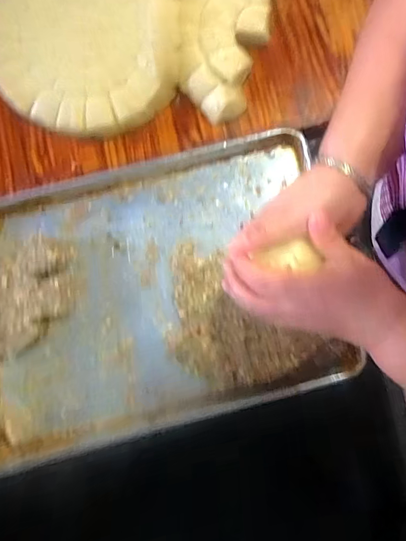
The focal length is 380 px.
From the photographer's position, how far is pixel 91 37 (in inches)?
24.51

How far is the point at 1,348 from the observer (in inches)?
26.67

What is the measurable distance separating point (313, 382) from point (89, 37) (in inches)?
26.07

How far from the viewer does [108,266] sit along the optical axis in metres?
0.70

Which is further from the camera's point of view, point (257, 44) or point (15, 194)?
point (15, 194)

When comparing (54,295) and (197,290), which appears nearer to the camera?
(197,290)

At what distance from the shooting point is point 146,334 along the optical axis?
26.76 inches

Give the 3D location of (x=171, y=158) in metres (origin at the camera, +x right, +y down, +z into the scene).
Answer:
(-0.046, -0.190, 0.628)

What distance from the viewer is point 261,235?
1.051ft

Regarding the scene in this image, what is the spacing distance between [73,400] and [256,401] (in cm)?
30.6

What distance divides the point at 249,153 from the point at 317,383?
1.264 ft

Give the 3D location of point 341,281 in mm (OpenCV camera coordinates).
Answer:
(116, 8, 302)

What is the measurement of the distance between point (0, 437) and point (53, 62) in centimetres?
60.1

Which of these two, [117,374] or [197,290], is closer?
[197,290]

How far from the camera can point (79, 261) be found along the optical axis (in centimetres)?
70.8

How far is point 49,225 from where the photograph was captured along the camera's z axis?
2.367 ft

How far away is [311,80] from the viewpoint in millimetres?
585

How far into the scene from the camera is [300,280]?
12.09 inches

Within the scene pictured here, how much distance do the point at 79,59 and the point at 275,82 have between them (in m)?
0.33

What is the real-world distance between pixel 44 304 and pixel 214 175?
337 millimetres

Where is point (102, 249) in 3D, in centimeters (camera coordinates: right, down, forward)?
(-16.0, -4.5, 70.0)
